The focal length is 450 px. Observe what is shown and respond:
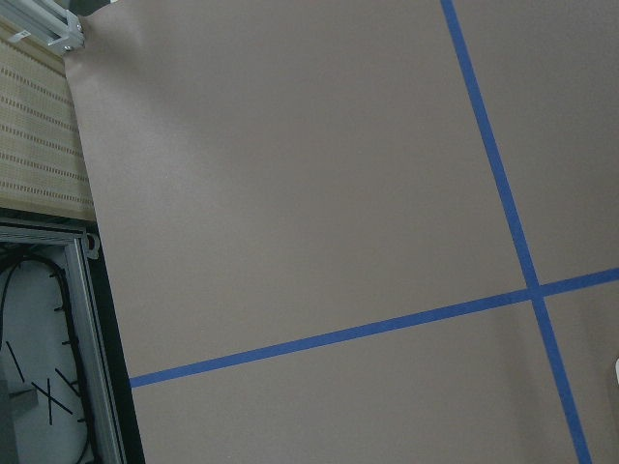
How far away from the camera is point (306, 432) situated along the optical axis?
0.416 metres

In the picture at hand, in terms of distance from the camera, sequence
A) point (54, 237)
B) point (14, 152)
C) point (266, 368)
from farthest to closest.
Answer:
point (54, 237) > point (14, 152) > point (266, 368)

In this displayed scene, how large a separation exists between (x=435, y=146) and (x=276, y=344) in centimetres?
23.6

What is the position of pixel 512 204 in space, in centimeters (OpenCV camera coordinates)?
(17.6, -2.6, 39.2)

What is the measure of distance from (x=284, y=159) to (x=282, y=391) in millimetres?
222

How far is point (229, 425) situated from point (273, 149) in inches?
10.65

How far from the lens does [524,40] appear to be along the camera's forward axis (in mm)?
400

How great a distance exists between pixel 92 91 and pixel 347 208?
1.014 feet

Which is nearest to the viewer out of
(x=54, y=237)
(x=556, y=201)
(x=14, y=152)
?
(x=556, y=201)

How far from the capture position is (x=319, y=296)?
16.61 inches

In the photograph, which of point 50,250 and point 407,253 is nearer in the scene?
point 407,253

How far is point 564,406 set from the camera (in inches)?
14.67

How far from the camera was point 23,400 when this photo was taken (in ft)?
4.256

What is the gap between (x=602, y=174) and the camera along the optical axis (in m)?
0.379

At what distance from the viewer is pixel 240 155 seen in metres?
0.448

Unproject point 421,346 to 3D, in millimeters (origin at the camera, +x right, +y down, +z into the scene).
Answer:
(99, 99, 400)

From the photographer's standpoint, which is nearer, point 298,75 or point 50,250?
point 298,75

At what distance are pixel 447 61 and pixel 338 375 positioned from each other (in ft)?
1.002

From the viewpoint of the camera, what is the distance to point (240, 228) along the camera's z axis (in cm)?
44.3

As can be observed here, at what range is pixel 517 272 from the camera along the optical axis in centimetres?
38.7

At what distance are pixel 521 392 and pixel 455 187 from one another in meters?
0.185

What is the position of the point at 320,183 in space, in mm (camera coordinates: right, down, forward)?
(10, -49, 429)

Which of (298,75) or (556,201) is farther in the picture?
(298,75)
